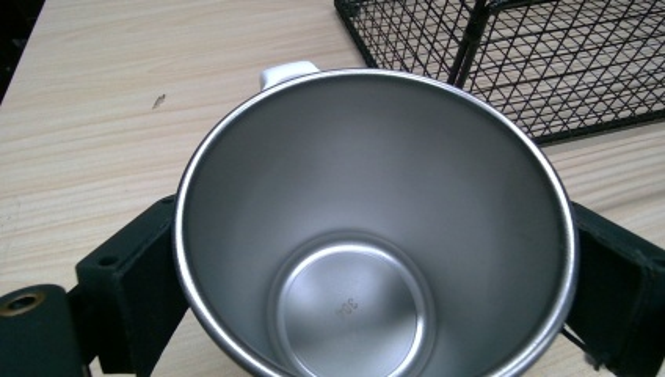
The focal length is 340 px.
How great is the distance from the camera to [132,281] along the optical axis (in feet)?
0.209

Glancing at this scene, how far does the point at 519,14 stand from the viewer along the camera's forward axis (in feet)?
1.046

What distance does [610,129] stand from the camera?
0.748ft

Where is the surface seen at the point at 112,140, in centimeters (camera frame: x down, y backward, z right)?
(-3.2, -22.3, -14.5)

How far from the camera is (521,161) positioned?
85 millimetres

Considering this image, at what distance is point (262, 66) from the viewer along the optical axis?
0.270 m

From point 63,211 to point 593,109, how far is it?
0.348m

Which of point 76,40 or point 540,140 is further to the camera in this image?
point 76,40

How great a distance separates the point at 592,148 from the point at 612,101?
0.160 feet

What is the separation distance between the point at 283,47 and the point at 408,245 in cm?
22.9

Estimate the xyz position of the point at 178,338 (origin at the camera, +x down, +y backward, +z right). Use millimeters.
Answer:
(67, -151, -69)

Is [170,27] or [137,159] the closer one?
[137,159]

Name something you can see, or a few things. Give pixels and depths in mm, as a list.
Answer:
- steel cup (375, 228): 120 mm

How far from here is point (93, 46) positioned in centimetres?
28.6

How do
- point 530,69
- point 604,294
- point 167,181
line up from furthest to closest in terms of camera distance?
point 530,69 → point 167,181 → point 604,294

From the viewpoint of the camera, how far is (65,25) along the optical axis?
30.4 cm

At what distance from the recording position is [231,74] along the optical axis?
26.4cm

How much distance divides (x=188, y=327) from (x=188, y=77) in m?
0.189
